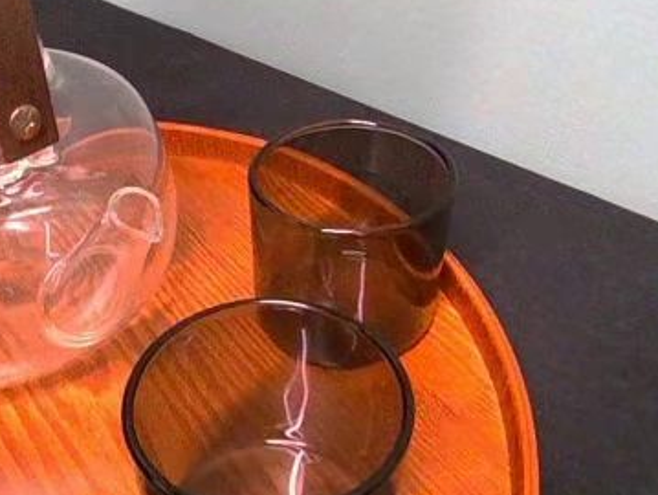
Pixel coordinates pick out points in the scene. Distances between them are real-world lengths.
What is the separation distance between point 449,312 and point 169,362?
0.12 metres

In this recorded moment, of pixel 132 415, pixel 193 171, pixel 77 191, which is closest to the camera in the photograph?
pixel 132 415

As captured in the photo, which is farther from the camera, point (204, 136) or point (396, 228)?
point (204, 136)

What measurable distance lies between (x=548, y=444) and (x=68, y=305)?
0.515 ft

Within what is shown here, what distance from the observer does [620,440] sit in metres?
0.24

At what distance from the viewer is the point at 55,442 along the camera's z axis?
22.2 centimetres

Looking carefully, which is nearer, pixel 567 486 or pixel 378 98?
pixel 567 486

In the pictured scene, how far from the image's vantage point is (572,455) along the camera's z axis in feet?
0.76

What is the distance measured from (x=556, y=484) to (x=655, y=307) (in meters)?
0.10

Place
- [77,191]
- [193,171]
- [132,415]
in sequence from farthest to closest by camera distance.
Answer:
[193,171] → [77,191] → [132,415]

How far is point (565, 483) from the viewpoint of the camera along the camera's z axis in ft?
0.73

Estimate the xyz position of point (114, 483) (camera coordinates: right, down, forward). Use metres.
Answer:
(-0.066, 0.072, 0.211)

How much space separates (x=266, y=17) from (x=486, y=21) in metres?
0.15

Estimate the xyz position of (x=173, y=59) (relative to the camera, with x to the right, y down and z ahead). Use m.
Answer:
(-0.101, -0.121, 0.469)

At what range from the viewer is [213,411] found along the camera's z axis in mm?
202

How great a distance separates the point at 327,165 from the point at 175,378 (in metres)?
0.11

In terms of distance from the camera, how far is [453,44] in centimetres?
37.9

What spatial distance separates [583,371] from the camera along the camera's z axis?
0.26 metres

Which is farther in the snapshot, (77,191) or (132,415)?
(77,191)

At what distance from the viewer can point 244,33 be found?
47.8 centimetres

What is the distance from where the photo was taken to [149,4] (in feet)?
1.75

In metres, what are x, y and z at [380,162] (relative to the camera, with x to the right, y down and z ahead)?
(0.017, -0.030, 0.267)

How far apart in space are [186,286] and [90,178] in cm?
7.8
